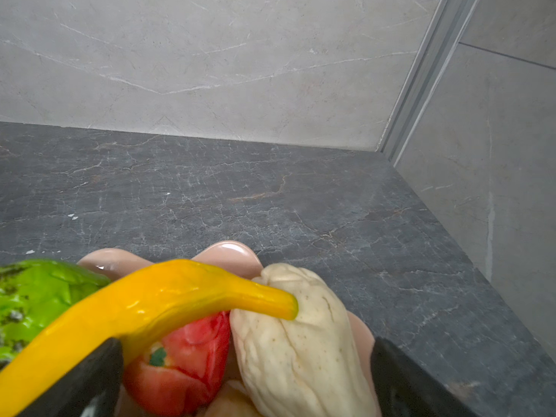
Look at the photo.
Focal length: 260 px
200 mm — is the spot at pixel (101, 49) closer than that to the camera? no
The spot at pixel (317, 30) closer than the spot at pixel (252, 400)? no
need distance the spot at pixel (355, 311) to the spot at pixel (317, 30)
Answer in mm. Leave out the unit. 393
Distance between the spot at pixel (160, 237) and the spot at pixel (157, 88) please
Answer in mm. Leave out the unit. 282
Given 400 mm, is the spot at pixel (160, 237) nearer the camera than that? yes
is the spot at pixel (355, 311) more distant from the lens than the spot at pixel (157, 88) no
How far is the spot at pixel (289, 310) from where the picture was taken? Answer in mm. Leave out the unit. 117
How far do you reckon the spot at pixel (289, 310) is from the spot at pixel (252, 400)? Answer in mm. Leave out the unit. 49
